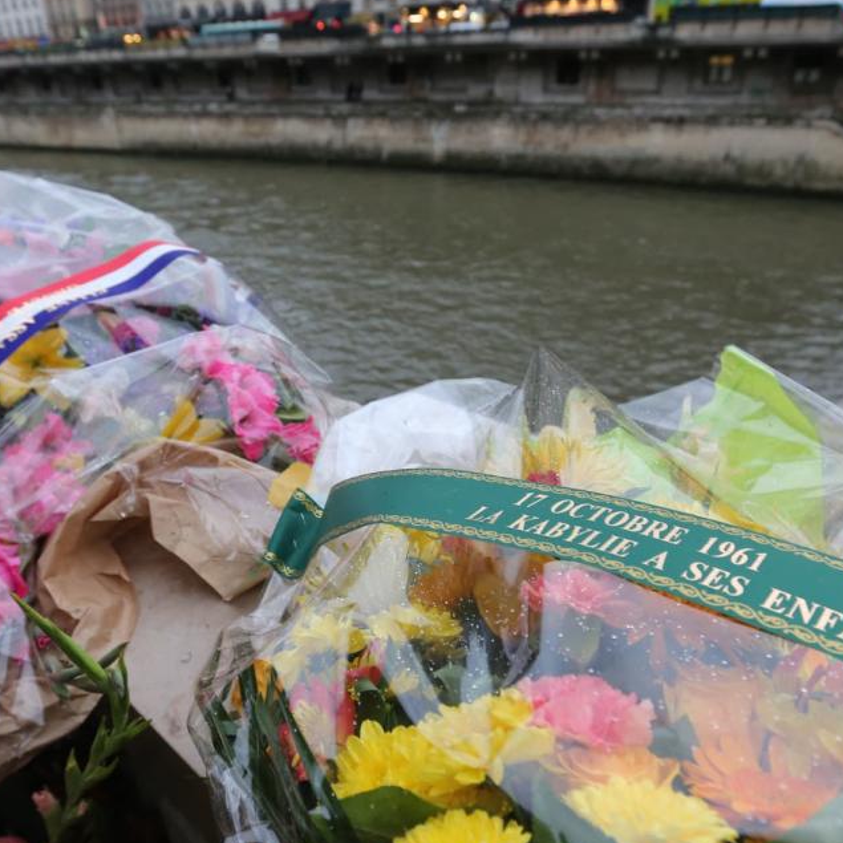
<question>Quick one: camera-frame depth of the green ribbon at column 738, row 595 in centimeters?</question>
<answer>45 cm</answer>
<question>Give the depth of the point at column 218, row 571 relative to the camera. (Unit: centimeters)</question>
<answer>79 cm</answer>
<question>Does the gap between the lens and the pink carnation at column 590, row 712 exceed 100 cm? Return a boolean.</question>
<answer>false</answer>
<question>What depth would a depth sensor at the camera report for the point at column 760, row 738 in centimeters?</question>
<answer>43 cm</answer>
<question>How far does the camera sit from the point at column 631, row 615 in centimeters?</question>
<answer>48 cm</answer>
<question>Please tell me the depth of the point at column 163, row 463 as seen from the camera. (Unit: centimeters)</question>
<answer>86 cm</answer>
